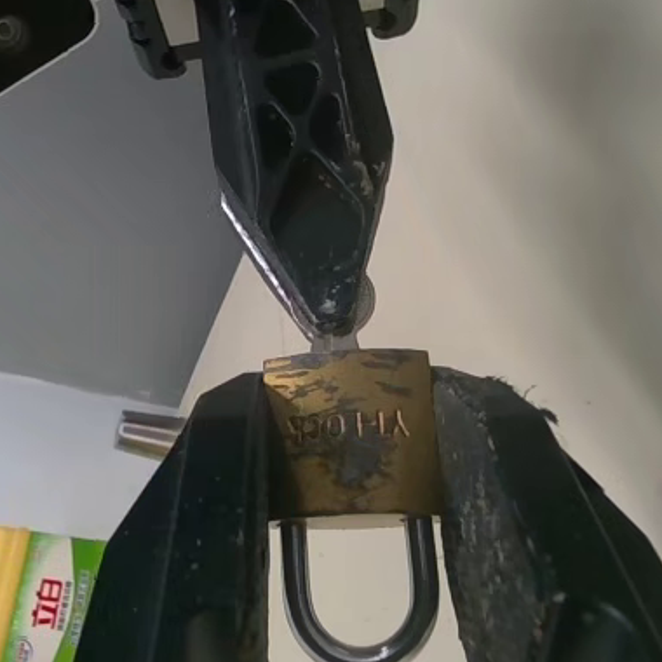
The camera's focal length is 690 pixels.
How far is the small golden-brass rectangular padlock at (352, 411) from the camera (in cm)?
9.4
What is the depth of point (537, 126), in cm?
25.4
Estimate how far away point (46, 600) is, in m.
0.556
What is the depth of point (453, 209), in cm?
29.9
